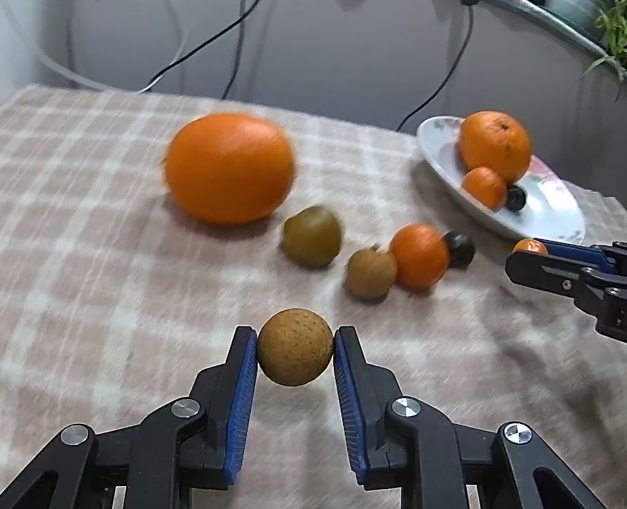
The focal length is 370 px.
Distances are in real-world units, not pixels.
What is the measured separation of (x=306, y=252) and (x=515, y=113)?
1.621 feet

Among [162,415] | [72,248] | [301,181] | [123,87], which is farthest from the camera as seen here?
[123,87]

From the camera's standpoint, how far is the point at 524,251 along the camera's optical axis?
173mm

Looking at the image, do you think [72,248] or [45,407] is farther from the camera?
[72,248]

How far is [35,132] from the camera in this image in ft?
0.74

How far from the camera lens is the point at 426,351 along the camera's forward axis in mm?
186

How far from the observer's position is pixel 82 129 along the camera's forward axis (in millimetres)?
240

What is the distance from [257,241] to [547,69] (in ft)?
1.73

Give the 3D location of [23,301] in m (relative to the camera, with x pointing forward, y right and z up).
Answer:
(0.142, -0.143, -0.025)

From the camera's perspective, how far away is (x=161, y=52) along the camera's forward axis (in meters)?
0.40

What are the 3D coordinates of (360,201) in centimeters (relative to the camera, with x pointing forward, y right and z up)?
(25.9, 3.3, 3.7)

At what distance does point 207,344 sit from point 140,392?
0.04 meters

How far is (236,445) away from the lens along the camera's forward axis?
0.07 metres

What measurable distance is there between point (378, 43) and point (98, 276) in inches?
16.64

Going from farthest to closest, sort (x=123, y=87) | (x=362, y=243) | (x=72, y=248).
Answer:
(x=123, y=87) → (x=362, y=243) → (x=72, y=248)

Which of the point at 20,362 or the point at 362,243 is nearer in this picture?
the point at 20,362

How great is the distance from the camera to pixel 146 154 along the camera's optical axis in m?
0.24

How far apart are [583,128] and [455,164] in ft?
1.42

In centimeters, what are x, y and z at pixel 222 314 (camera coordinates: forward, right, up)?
(17.4, -4.4, -2.9)

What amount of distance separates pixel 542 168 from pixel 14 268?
0.45m

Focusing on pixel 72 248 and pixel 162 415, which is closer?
pixel 162 415

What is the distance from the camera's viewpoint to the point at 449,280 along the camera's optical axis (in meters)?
0.23

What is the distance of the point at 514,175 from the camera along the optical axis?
0.29 m
